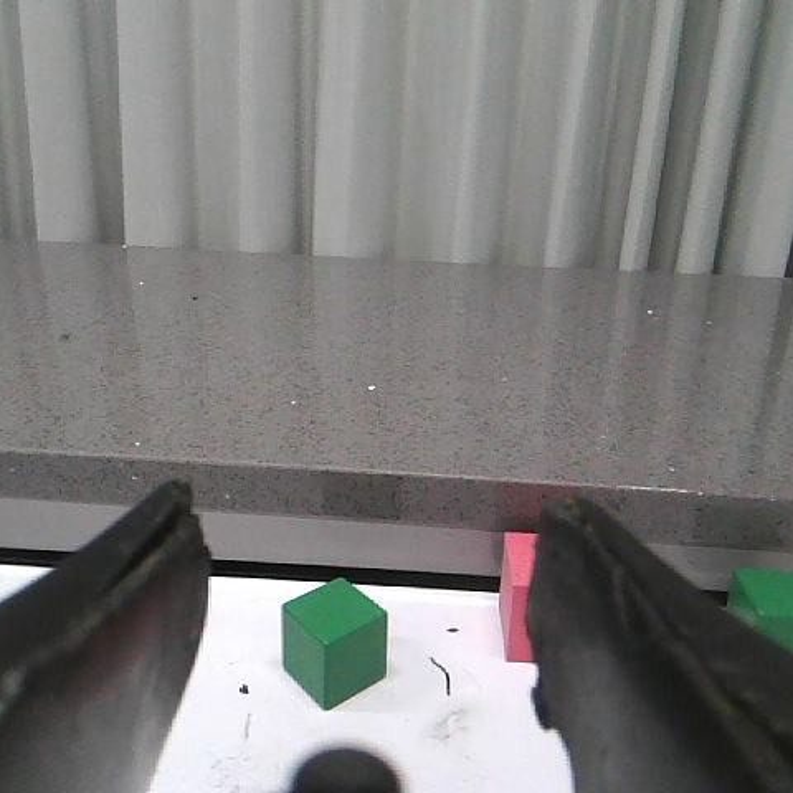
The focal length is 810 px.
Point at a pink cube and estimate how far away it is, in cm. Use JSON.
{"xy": [517, 569], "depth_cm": 53.0}
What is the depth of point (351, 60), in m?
1.07
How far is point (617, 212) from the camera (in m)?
1.16
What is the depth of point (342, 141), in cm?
111.7
